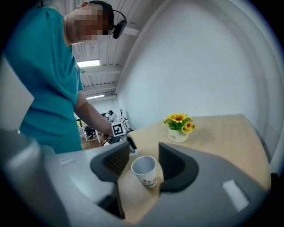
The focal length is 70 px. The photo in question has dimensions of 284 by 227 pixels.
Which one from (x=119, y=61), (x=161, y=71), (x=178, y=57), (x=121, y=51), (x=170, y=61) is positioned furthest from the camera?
(x=119, y=61)

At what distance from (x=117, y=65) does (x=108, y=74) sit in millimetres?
736

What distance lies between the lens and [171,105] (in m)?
0.981

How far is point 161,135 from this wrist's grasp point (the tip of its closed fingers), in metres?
0.426

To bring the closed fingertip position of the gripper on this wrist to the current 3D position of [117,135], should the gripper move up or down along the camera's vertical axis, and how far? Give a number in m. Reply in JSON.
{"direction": "down", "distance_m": 0.066}

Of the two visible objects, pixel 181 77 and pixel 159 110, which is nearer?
pixel 181 77

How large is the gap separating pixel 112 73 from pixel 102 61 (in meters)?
0.555

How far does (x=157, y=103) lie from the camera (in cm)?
126.3

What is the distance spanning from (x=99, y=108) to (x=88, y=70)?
3233mm

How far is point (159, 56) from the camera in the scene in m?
0.877

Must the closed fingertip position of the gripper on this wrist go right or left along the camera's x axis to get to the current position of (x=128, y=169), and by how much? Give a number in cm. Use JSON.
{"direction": "left", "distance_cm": 5.3}

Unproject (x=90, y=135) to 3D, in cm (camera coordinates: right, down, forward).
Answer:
(-314.2, 145.3, 339.4)

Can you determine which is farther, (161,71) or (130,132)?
(161,71)

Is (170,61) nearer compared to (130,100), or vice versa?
(170,61)

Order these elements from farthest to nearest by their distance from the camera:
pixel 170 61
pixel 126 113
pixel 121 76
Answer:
pixel 126 113, pixel 121 76, pixel 170 61

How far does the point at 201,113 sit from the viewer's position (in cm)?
61.4

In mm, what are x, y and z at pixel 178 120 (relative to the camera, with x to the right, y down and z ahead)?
(191, 44, 332)

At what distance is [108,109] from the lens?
468.9 cm

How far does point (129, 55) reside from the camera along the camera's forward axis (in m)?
1.477

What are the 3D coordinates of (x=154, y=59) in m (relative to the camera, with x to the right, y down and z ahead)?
(0.212, -0.925, 0.977)

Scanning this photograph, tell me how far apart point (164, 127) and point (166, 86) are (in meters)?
0.665

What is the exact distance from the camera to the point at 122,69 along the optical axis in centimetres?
212.2

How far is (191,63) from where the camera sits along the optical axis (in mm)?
548

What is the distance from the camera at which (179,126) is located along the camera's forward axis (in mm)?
317

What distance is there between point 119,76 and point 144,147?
3181 millimetres

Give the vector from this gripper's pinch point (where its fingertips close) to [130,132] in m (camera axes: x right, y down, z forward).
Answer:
(-0.117, 0.167, 0.601)

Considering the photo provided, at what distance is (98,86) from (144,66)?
3.344 m
